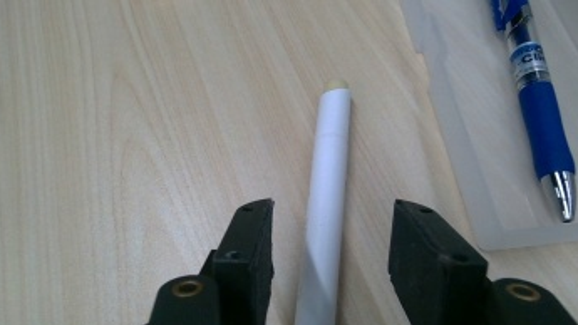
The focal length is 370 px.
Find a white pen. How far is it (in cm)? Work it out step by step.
Position in the image: (325, 226)
Edge pixels: (306, 242), (341, 246)
Span in the image = √((341 - 306)² + (246 - 242)²) = 35 px
Actual span ≈ 1.2 cm
Distance = focal length · actual span / span in the image = 370 · 1.2 / 35 = 12.7 cm
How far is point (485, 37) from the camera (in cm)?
16.4
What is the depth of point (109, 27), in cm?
18.8
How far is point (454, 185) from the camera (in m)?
0.136
